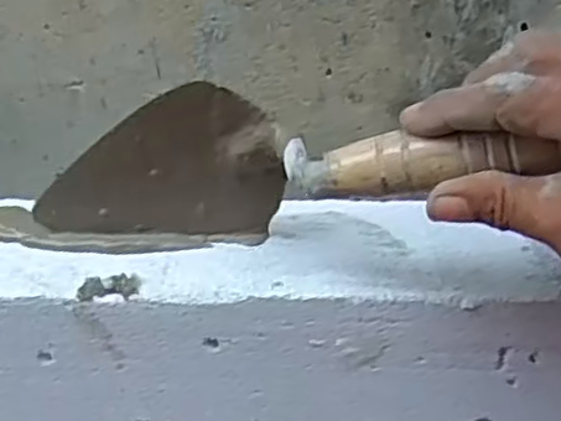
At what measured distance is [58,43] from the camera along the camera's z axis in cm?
61.6

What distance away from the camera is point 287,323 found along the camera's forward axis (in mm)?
401

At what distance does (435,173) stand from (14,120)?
42.3cm

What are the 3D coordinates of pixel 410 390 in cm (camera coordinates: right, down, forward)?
(6.8, 9.5, 42.1)

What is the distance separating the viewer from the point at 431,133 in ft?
1.101

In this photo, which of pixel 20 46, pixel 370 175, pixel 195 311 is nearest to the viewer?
pixel 370 175

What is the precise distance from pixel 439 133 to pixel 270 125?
3.85 inches

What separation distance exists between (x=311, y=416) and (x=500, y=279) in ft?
0.407

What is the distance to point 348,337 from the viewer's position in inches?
15.91

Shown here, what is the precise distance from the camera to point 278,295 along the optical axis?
395 millimetres

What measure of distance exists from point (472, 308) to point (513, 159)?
9.4cm

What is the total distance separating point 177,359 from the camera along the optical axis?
1.352 feet

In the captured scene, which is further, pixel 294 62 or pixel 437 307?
pixel 294 62

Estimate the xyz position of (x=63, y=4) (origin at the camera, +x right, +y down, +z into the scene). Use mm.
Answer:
(-164, -156, 600)

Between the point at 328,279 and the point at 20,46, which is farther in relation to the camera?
the point at 20,46

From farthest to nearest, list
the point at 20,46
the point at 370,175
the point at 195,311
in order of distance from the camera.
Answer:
the point at 20,46 → the point at 195,311 → the point at 370,175

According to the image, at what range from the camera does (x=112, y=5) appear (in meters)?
0.600

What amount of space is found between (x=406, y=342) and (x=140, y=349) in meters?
0.136

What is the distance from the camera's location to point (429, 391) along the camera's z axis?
0.422 m

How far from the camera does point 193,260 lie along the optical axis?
42.1 centimetres

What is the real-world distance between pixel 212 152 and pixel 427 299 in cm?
13.1

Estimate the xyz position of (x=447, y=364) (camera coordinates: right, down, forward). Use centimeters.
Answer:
(8.6, 7.9, 41.2)

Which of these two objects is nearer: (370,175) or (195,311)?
(370,175)
